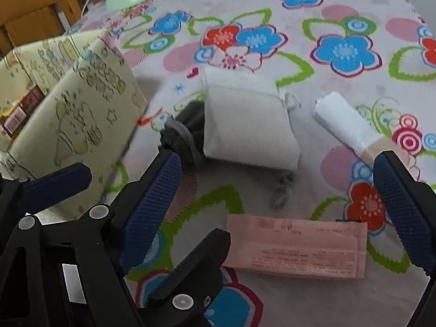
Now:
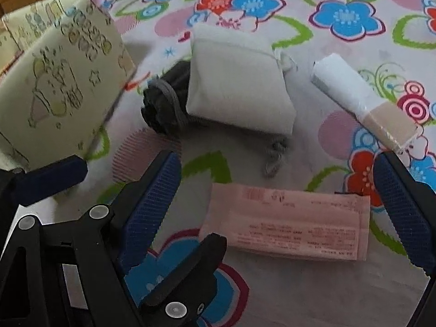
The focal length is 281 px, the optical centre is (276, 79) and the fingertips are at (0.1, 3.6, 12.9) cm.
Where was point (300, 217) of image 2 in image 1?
[306, 242]
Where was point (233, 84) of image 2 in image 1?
[244, 127]
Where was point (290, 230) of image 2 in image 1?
[297, 253]
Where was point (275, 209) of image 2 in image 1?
[284, 236]
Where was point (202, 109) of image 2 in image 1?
[217, 151]
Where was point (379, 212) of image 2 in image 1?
[376, 235]
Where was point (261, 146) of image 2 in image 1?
[269, 180]
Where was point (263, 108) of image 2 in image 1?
[271, 147]
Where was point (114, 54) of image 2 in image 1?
[127, 92]
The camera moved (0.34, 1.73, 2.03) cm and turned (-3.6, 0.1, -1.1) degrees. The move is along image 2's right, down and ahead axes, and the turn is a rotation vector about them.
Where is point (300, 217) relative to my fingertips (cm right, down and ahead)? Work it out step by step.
Match in image 1: (306, 242)
Lens distortion: too large to triangulate
Estimated depth ≈ 13.7 cm
Right of the camera ≈ 1.3 cm
Down from the camera ≈ 7.4 cm
Offset = (right, down, depth) - fingertips = (1.3, 7.4, 13.7) - (0.1, 3.6, 12.9) = (1.2, 3.8, 0.8) cm
If I closed now, would that point be between the fingertips? no
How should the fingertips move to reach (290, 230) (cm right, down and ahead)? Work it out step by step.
Match in image 1: (297, 253)
Lens distortion: too large to triangulate
Estimated depth ≈ 13.2 cm
Right of the camera ≈ 0.7 cm
Down from the camera ≈ 7.9 cm
Offset = (right, down, depth) - fingertips = (0.7, 7.9, 13.2) - (0.1, 3.6, 12.9) = (0.6, 4.3, 0.3) cm
If I closed now, would that point be between the fingertips? no
